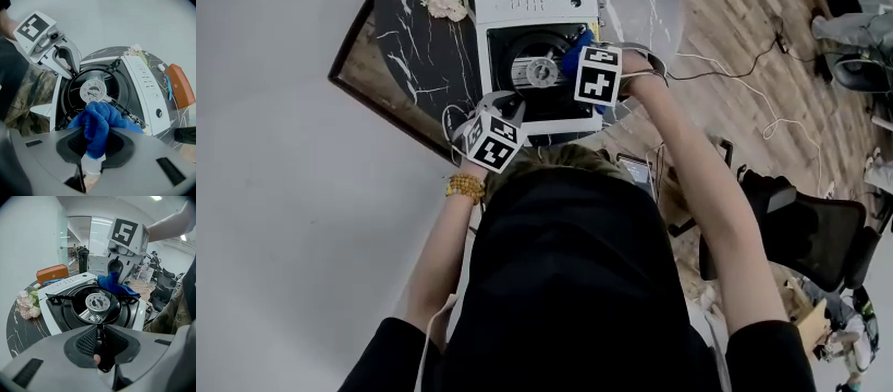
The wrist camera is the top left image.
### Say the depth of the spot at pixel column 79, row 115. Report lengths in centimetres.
10.4 centimetres

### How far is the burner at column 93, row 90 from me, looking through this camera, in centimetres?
14.8 centimetres

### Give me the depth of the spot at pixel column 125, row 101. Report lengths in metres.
0.121 metres

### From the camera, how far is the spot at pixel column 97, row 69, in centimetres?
15.8 centimetres

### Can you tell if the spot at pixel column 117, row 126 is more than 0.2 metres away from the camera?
No

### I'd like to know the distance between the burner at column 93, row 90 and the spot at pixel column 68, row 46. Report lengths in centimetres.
14.2 centimetres

